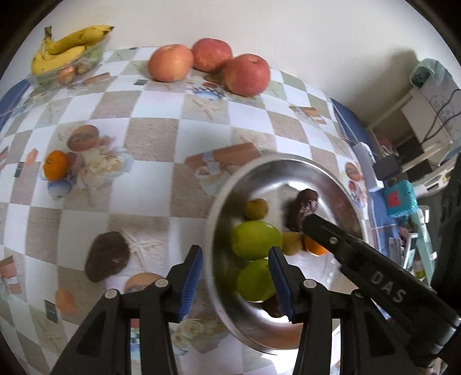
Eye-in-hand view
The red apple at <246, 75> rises 5.2 centimetres from the tabletop.
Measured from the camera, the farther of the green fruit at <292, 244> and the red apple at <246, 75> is the red apple.
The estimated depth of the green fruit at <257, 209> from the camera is 18.7 centimetres.
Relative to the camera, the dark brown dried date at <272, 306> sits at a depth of 14.9 centimetres.
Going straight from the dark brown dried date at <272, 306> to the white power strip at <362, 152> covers 38.8 centimetres.
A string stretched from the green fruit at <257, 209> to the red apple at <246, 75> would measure 20.7 centimetres.
